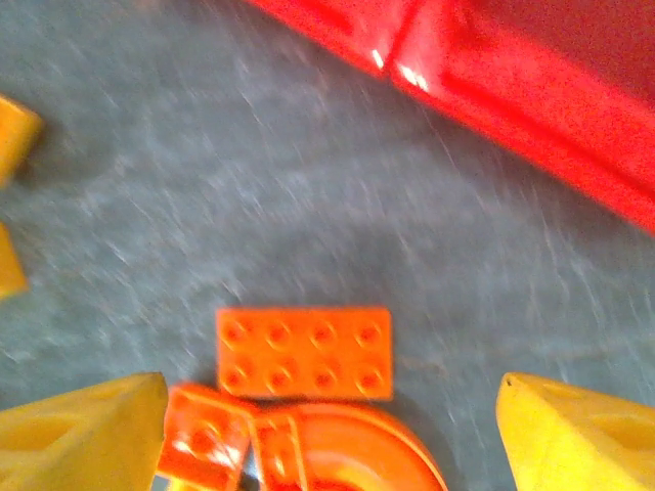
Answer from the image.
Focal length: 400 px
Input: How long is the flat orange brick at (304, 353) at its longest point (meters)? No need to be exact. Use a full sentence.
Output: The real-world length of the flat orange brick at (304, 353) comes to approximately 0.06 m.
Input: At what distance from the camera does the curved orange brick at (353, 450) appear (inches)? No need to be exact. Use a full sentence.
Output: The curved orange brick at (353, 450) lies at roughly 5 in from the camera.
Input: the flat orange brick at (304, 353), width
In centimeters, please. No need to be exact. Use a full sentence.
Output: Edge to edge, the flat orange brick at (304, 353) spans 3 cm.
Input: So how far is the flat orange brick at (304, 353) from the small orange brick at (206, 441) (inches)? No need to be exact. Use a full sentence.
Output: The segment joining the flat orange brick at (304, 353) and the small orange brick at (206, 441) has a length of 2 in.
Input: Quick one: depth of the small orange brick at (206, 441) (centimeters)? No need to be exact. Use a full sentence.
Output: Looking through the camera, the small orange brick at (206, 441) is about 14 cm away.
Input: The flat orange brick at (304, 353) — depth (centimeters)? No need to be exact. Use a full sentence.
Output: The depth of the flat orange brick at (304, 353) is 14 cm.
